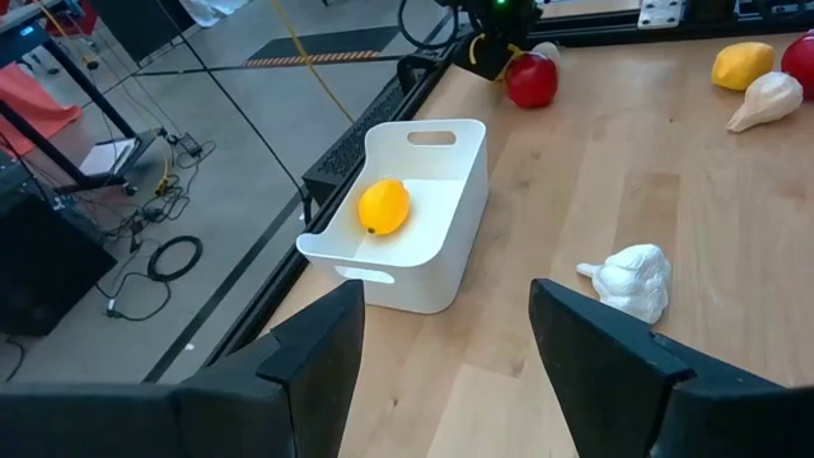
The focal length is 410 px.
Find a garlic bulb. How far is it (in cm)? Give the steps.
Location: (772, 99)
Opposite edges: (755, 80), (769, 121)
Size in the image = √((769 − 755)² + (121 − 80)²) = 43 px
Real size ≈ 4.3 cm
Distance = focal length × real size / size in the image = 410 × 4.3 / 43 = 41.0 cm
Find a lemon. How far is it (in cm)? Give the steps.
Location: (386, 197)
Opposite edges: (384, 180), (384, 234)
Size in the image = 234 − 180 = 54 px
Real size ≈ 5.9 cm
Distance = focal length × real size / size in the image = 410 × 5.9 / 54 = 44.8 cm
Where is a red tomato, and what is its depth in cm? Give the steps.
Location: (532, 69)
Opposite edges: (531, 52), (531, 107)
Size in the image = 107 − 52 = 55 px
Real size ≈ 6.9 cm
Distance = focal length × real size / size in the image = 410 × 6.9 / 55 = 51.4 cm
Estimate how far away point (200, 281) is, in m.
1.799
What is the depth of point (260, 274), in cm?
173.3
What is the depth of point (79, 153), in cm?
291.0
